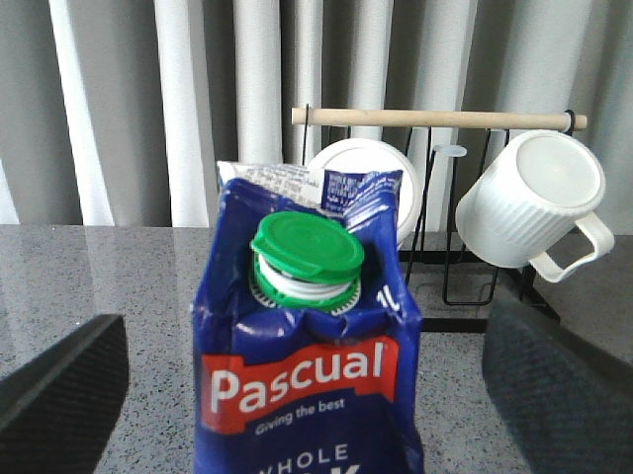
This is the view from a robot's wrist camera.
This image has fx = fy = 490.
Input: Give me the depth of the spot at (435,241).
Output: 57.1 centimetres.
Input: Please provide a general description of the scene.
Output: A blue Pascual carton stands in the foreground on a speckled grey surface. Behind it is a black wire rack with a wooden bar, on which a white mug rests at an angle. Pale vertical folds resembling a curtain form the background.
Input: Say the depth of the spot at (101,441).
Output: 10.2 centimetres.
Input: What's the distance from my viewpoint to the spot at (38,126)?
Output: 57.1 centimetres.
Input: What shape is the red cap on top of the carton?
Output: The cap on the carton is round, but it is green rather than red.
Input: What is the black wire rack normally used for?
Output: Holding and drying dishes.
